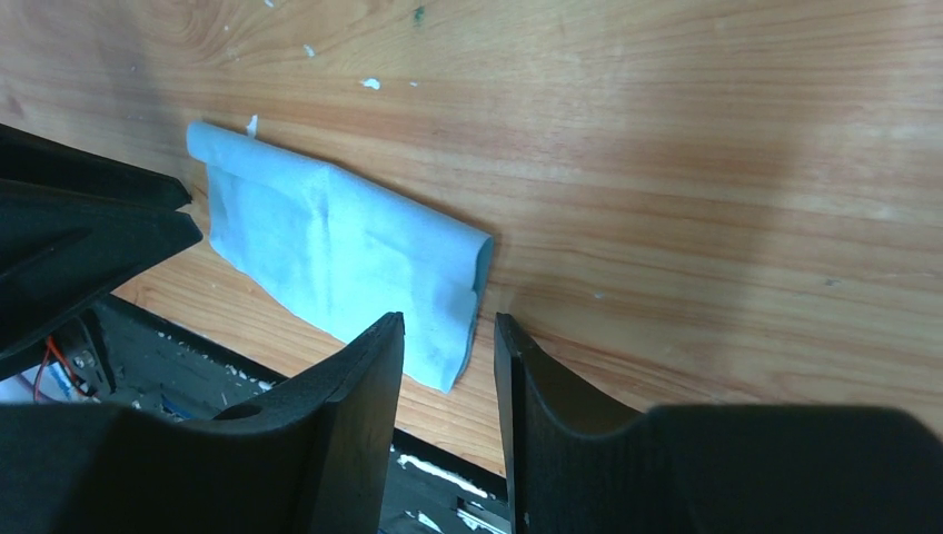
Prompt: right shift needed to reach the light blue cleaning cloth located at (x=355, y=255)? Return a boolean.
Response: false

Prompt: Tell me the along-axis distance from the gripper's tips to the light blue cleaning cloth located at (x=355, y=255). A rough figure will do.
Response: 0.03 m

